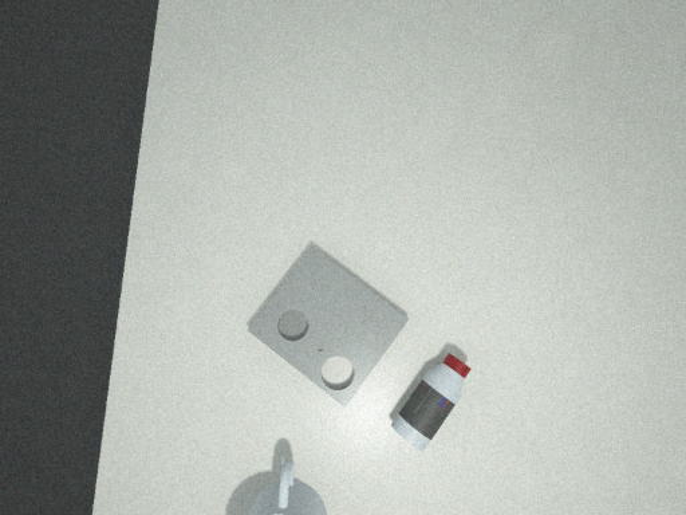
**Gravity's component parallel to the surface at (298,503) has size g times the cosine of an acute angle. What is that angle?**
around 0°

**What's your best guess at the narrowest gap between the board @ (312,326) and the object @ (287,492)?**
around 7.5cm

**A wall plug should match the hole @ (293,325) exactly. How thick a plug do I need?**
around 3.6cm

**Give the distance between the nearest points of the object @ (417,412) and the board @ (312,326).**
around 5.0cm

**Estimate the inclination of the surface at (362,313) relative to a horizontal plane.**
around 0°

